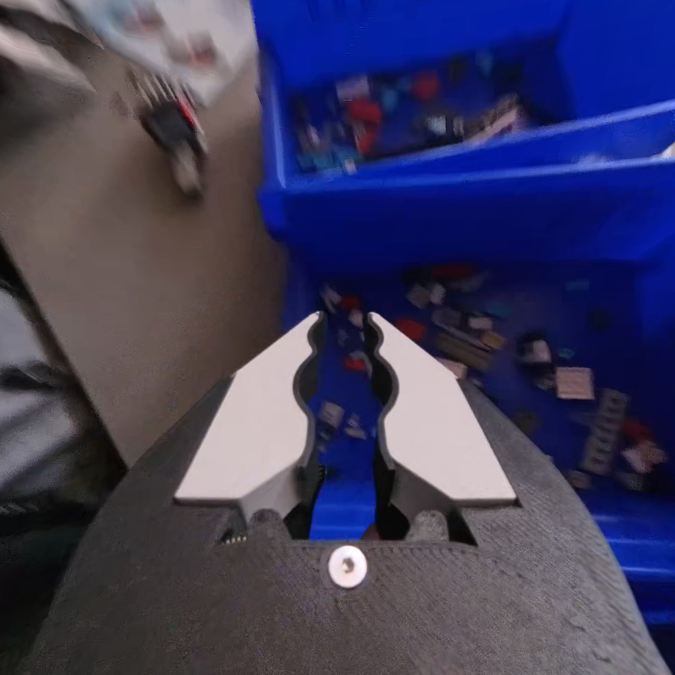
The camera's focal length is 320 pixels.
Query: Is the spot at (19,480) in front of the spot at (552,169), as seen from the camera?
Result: No.
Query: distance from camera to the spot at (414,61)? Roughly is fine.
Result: 33cm.
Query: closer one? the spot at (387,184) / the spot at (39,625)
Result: The spot at (387,184).
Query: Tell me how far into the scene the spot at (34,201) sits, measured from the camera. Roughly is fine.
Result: 37cm.
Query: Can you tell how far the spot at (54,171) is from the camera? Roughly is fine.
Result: 38cm.
